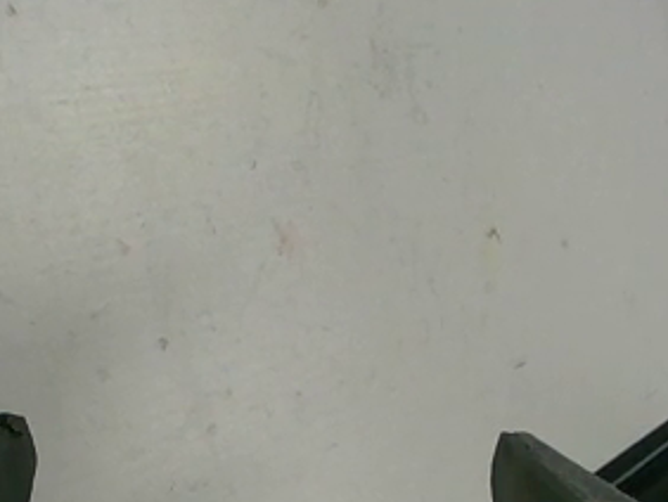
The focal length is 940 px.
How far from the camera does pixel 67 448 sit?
21.8 cm

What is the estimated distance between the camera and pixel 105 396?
0.227 metres

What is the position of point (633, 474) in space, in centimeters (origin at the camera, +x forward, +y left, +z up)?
(40.2, -13.0, -9.7)

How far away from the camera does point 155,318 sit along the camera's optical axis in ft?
0.786

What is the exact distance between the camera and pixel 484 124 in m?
0.348

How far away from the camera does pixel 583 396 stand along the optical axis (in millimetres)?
378

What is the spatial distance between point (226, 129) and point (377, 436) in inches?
4.20

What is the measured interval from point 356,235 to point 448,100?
70mm

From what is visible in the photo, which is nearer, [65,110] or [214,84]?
[65,110]

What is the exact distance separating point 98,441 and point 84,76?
0.091m

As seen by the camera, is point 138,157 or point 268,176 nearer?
point 138,157

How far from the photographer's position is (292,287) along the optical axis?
27.4 cm

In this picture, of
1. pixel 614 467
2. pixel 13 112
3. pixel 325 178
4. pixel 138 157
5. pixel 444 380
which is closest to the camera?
pixel 13 112

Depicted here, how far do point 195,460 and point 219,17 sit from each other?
0.403 feet

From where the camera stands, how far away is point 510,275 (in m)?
0.350

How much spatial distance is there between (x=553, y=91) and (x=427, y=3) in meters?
0.078

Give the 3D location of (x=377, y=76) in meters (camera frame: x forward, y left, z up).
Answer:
(0.310, -0.014, 0.056)

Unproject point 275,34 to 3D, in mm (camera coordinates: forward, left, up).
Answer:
(281, 17, 63)

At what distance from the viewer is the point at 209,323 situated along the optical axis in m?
0.252

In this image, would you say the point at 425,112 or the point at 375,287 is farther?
the point at 425,112

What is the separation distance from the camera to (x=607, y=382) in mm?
390

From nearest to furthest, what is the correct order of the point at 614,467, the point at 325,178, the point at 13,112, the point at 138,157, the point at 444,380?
the point at 13,112
the point at 138,157
the point at 325,178
the point at 444,380
the point at 614,467

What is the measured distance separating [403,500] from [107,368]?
11.7cm
